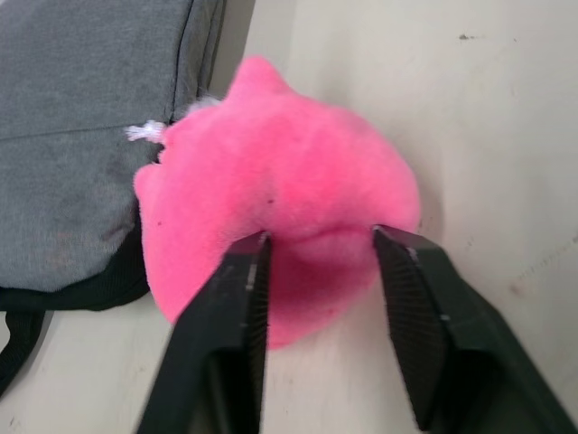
[request] The pink fluffy ball located at (279, 212) or the surface at (364, 77): which one is nearer the camera? Tell me briefly.
[reply] Should be the pink fluffy ball located at (279, 212).
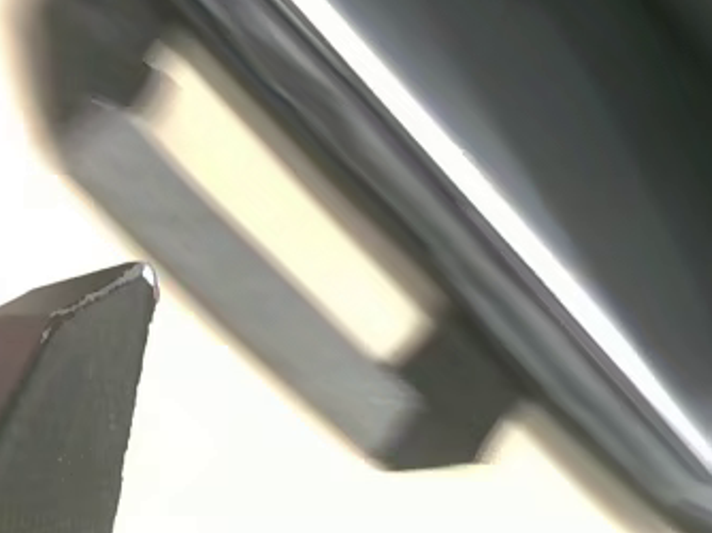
[request] The surface at (60, 178) or the surface at (544, 246): which one is nearer the camera? Tell me briefly.
[reply] Should be the surface at (60, 178).
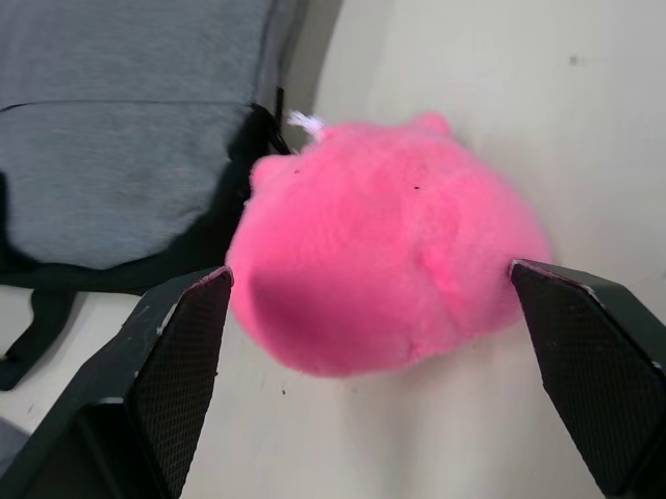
[request] The surface at (284, 222) or the surface at (261, 455): which one is nearer the camera? Tell me briefly.
[reply] Should be the surface at (284, 222).
